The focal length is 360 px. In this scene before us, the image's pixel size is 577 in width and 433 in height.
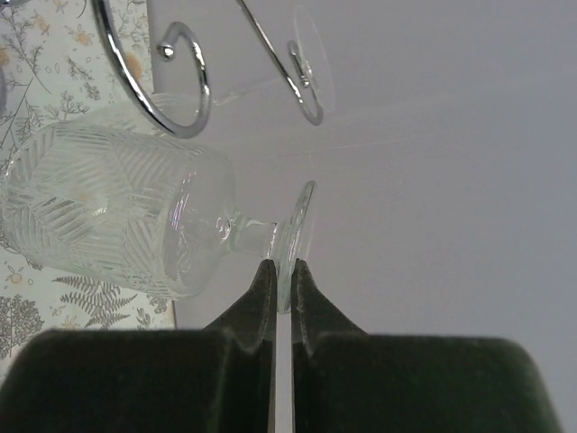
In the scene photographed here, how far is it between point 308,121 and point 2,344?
0.40m

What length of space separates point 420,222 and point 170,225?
1.024ft

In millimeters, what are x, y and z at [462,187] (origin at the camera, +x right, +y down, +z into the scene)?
(180, -34, 364)

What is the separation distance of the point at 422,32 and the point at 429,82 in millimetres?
53

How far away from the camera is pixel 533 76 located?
331 millimetres

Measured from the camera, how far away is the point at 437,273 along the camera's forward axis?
1.245 feet

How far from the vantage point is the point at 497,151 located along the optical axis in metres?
0.35

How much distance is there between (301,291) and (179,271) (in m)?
0.06

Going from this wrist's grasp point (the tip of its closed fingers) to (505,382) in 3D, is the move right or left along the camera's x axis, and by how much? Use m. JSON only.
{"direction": "right", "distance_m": 0.020}

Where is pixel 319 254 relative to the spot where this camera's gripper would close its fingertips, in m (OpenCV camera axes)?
(0.039, 0.023, 0.290)

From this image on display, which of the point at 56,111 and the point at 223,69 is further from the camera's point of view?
the point at 223,69

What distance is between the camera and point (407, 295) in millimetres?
395

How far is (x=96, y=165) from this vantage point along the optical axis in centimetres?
13.2

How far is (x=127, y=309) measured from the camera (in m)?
0.46

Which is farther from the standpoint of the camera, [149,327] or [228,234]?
[149,327]

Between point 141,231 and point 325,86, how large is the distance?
347mm

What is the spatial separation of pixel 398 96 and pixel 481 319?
25.2 cm

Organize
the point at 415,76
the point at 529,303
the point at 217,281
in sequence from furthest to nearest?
the point at 217,281
the point at 415,76
the point at 529,303

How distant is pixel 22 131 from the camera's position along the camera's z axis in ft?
1.20

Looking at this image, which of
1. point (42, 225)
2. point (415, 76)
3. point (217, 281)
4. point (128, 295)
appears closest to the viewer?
point (42, 225)

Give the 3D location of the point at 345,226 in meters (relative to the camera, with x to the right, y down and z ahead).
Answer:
(0.068, 0.008, 0.422)

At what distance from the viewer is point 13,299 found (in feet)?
1.14

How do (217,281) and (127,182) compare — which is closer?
(127,182)

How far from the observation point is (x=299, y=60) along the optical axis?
0.43 m

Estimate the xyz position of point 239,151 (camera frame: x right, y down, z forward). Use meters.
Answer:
(-0.067, -0.094, 0.482)

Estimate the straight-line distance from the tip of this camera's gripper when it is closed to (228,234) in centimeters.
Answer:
2.9

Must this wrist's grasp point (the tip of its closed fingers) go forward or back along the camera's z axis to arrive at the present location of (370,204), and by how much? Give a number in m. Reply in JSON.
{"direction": "forward", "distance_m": 0.258}
